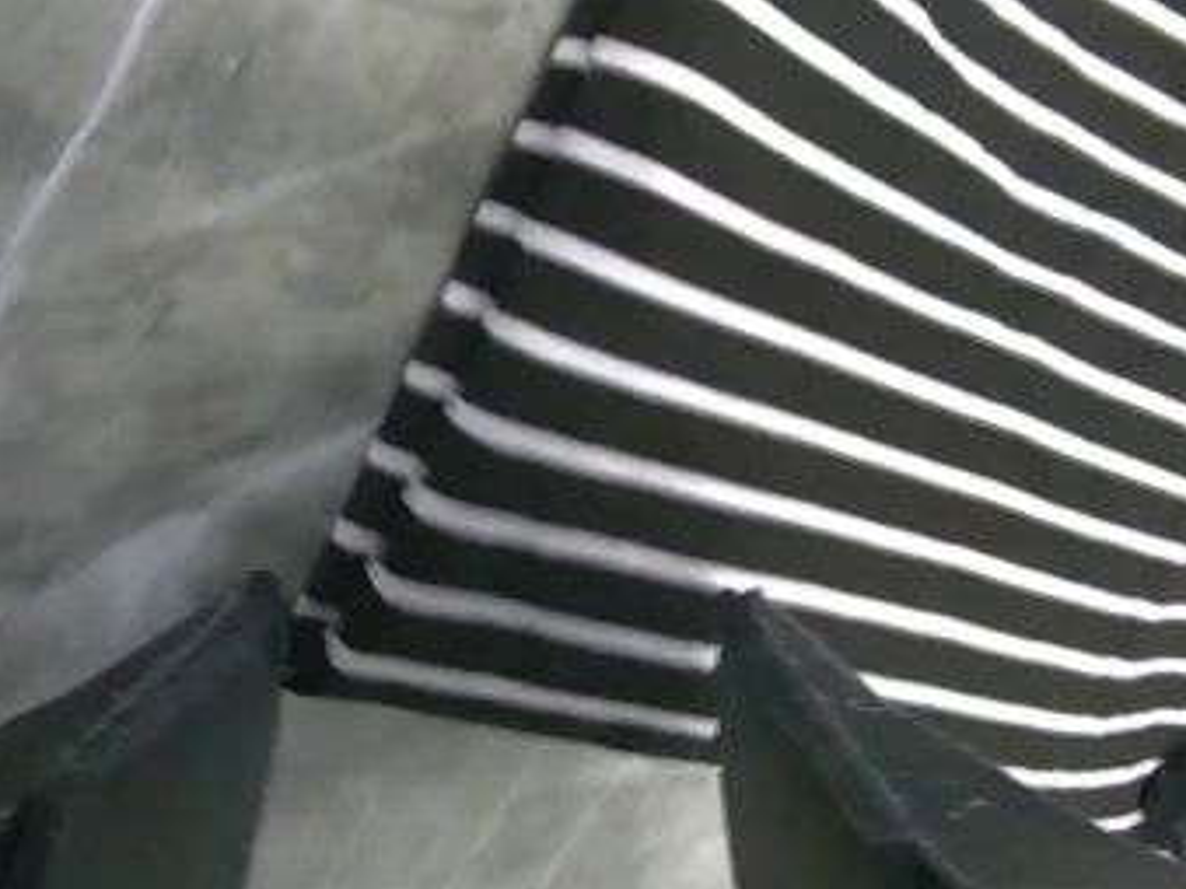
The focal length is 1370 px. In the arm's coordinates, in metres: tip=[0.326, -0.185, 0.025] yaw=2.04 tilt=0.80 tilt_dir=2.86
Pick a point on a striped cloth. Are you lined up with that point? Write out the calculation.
Striped cloth: pixel (1103, 8)
Spot straight below the gripper: (438, 580)
Error right in the picture ≈ 0.101 m
Error up in the picture ≈ 0.063 m
Picture right, in the arm's axes = (cos(yaw), sin(yaw)) = (cos(2.04), sin(2.04)) = (-0.452, 0.892)
Picture up, in the arm's axes = (-sin(yaw), cos(yaw)) = (-0.892, -0.452)
Move = error right · picture right + error up · picture up = 0.101 · (-0.452, 0.892) + 0.063 · (-0.892, -0.452) = (-0.102, 0.062) m
New position = tip + move = (0.326, -0.185) + (-0.102, 0.062) = (0.224, -0.123) m
Length of the move = √((-0.102)² + 0.062²) = 0.119 m
Lined up (within 0.02 m)? 0.119 ≥ 0.02, so no
